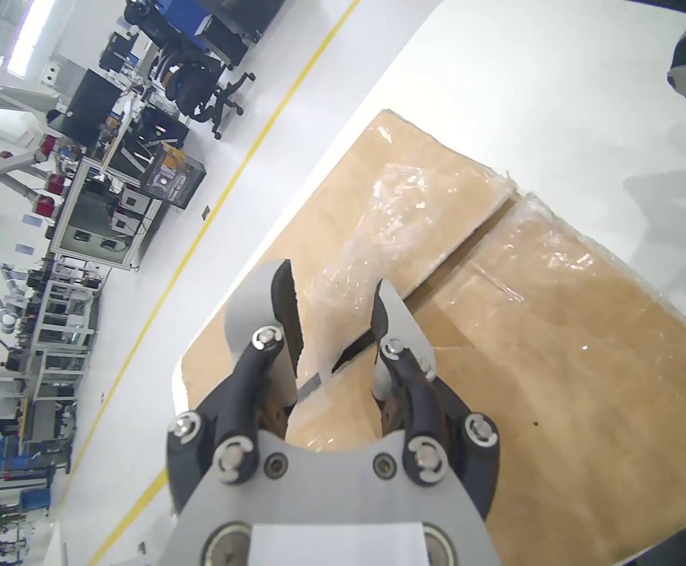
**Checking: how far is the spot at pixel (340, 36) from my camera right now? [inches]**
67 inches.

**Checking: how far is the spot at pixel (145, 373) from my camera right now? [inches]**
90 inches.

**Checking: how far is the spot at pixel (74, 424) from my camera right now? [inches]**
146 inches.

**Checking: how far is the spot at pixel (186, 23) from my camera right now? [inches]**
109 inches.

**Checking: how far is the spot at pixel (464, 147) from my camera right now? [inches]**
12 inches.

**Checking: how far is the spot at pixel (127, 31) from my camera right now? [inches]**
137 inches.

